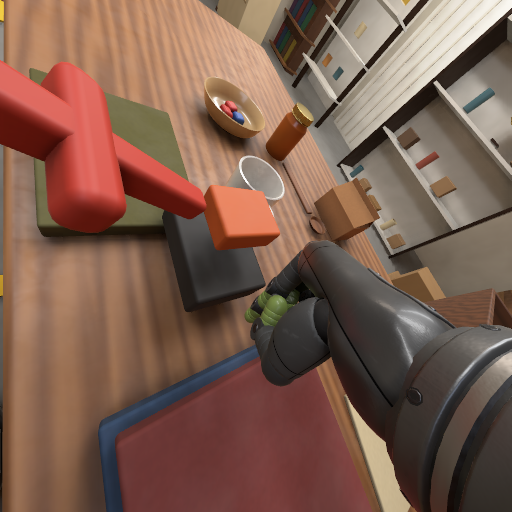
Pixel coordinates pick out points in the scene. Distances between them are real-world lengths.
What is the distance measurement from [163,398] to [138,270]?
0.150m

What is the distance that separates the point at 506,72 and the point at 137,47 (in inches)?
148.90

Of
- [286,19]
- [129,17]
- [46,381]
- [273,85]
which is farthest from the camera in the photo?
[286,19]

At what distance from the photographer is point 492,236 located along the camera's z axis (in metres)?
2.990

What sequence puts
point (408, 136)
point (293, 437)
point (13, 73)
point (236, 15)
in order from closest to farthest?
point (13, 73) → point (293, 437) → point (408, 136) → point (236, 15)

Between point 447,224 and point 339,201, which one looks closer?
point 339,201

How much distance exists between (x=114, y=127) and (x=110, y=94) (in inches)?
2.92

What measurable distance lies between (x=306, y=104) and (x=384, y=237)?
2996mm

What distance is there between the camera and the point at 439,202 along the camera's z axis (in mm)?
2533

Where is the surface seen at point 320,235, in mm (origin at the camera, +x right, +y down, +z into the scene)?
(176, -56, 542)

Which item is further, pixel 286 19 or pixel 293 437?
pixel 286 19

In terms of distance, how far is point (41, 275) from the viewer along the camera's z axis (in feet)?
0.678

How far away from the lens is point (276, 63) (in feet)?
12.955

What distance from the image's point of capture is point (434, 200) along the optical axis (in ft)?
8.075

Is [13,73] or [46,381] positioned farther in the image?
[46,381]

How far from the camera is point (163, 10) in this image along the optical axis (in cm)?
59.0

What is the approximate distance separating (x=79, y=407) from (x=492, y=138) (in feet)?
11.685

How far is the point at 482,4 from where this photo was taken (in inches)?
107.55

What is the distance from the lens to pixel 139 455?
0.147 metres

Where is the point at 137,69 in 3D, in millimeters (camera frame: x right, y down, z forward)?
(-250, -393, 420)

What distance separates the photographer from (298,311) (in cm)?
9.9

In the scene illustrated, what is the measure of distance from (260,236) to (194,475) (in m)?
0.206

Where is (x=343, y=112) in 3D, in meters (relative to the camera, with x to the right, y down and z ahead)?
(1.889, -3.098, 4.298)
